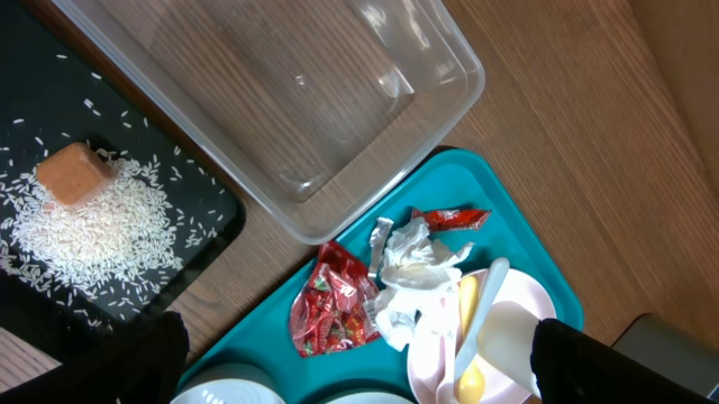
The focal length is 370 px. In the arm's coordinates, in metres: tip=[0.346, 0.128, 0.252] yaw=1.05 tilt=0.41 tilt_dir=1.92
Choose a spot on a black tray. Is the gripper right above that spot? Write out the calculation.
Black tray: at (48, 83)
Where the gripper would land: (294, 216)
Offset right in the image ≈ -0.177 m
Offset up in the image ≈ 0.096 m
Image right, in the arm's axes = (cos(yaw), sin(yaw)) = (cos(1.05), sin(1.05)) = (0.498, 0.867)
Image up, in the arm's axes = (-sin(yaw), cos(yaw)) = (-0.867, 0.498)
Move = offset right × image right + offset up × image up = -0.177 × (0.498, 0.867) + 0.096 × (-0.867, 0.498) = (-0.171, -0.106) m
Goal = tip + move = (0.346, 0.128) + (-0.171, -0.106) = (0.175, 0.022) m
Length of the move = √((-0.171)² + (-0.106)²) = 0.201 m
Lined up (within 0.02 m)? 0.201 ≥ 0.02, so no
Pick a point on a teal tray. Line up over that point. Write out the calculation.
Teal tray: at (453, 183)
Where the gripper would land: (294, 216)
Offset right in the image ≈ 0.171 m
Offset up in the image ≈ 0.013 m
Image right, in the arm's axes = (cos(yaw), sin(yaw)) = (cos(1.05), sin(1.05)) = (0.498, 0.867)
Image up, in the arm's axes = (-sin(yaw), cos(yaw)) = (-0.867, 0.498)
Move = offset right × image right + offset up × image up = 0.171 × (0.498, 0.867) + 0.013 × (-0.867, 0.498) = (0.074, 0.155) m
Goal = tip + move = (0.346, 0.128) + (0.074, 0.155) = (0.420, 0.283) m
Length of the move = √(0.074² + 0.155²) = 0.172 m
Lined up before moving (within 0.02 m)? 0.172 ≥ 0.02, so no
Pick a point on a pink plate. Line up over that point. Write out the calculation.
Pink plate: at (522, 291)
Where the gripper would land: (294, 216)
Offset right in the image ≈ 0.257 m
Offset up in the image ≈ -0.108 m
Image right, in the arm's axes = (cos(yaw), sin(yaw)) = (cos(1.05), sin(1.05)) = (0.498, 0.867)
Image up, in the arm's axes = (-sin(yaw), cos(yaw)) = (-0.867, 0.498)
Move = offset right × image right + offset up × image up = 0.257 × (0.498, 0.867) + (-0.108) × (-0.867, 0.498) = (0.222, 0.169) m
Goal = tip + move = (0.346, 0.128) + (0.222, 0.169) = (0.568, 0.297) m
Length of the move = √(0.222² + 0.169²) = 0.279 m
Lined up before moving (within 0.02 m)? 0.279 ≥ 0.02, so no
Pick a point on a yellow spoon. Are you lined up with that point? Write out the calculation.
Yellow spoon: at (470, 386)
Where the gripper would land: (294, 216)
Offset right in the image ≈ 0.201 m
Offset up in the image ≈ -0.219 m
Image right, in the arm's axes = (cos(yaw), sin(yaw)) = (cos(1.05), sin(1.05)) = (0.498, 0.867)
Image up, in the arm's axes = (-sin(yaw), cos(yaw)) = (-0.867, 0.498)
Move = offset right × image right + offset up × image up = 0.201 × (0.498, 0.867) + (-0.219) × (-0.867, 0.498) = (0.290, 0.065) m
Goal = tip + move = (0.346, 0.128) + (0.290, 0.065) = (0.636, 0.193) m
Length of the move = √(0.290² + 0.065²) = 0.297 m
Lined up (within 0.02 m)? 0.297 ≥ 0.02, so no
